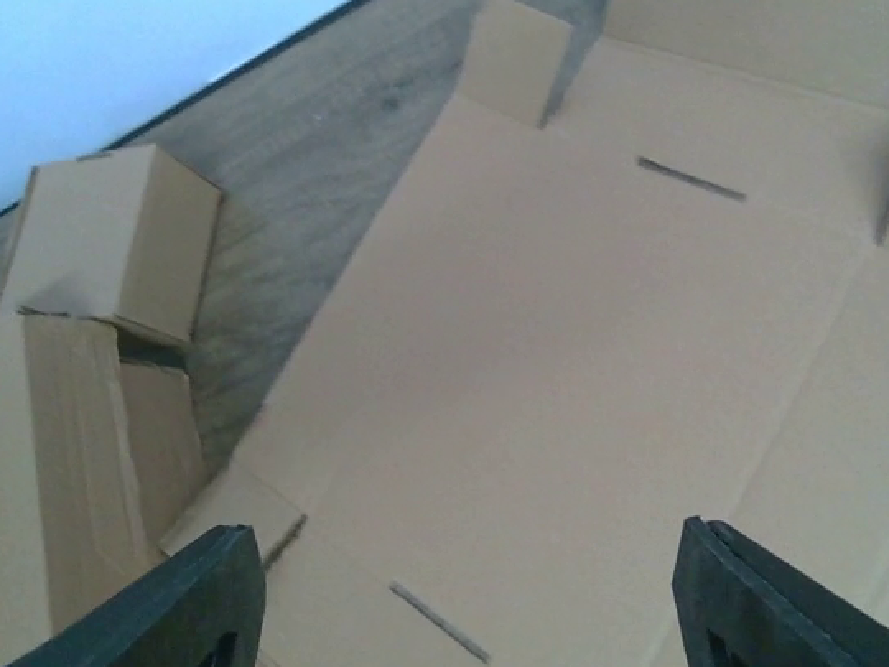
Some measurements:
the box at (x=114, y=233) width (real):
0.121m
